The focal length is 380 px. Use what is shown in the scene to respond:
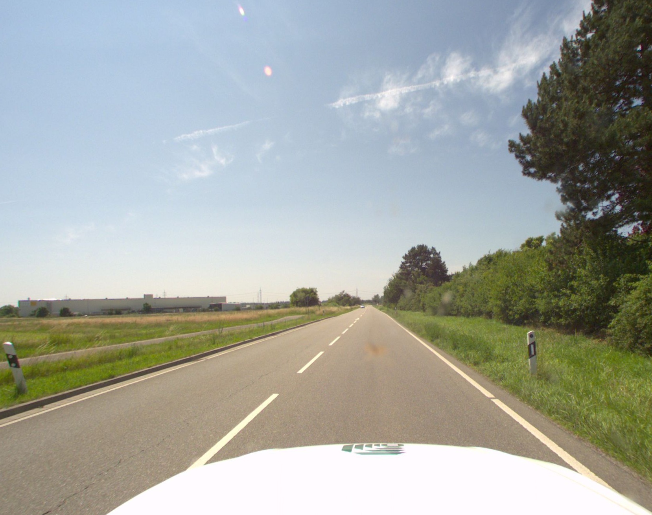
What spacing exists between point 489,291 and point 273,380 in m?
15.0

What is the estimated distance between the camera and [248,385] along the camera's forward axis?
758 centimetres

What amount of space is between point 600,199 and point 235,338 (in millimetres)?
18100

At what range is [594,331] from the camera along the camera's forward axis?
11.4m

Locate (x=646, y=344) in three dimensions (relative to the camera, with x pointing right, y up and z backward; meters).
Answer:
(7.32, -1.95, -7.78)

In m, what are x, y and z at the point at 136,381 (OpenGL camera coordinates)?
(-4.39, -2.91, -9.25)

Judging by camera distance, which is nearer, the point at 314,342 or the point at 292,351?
the point at 292,351

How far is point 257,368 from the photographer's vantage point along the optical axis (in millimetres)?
9855

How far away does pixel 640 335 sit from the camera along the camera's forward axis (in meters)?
8.09

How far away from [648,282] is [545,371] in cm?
466

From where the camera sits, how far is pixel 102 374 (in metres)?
9.62

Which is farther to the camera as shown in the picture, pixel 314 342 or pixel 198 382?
pixel 314 342

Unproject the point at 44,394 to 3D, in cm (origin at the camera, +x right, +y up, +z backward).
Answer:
(-516, -253, -746)

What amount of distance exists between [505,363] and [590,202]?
934 centimetres

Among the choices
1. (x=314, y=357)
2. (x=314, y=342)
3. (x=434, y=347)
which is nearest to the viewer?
(x=314, y=357)

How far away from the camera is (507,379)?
250 inches

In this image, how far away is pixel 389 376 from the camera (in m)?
7.60

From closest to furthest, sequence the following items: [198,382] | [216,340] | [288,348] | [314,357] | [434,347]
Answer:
[198,382] < [314,357] < [434,347] < [288,348] < [216,340]

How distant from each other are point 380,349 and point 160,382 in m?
6.67

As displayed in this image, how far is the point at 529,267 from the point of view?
57.4 ft

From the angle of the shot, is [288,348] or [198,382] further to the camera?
[288,348]

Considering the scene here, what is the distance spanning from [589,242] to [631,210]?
3.25 metres

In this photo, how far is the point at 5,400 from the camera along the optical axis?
23.6 ft
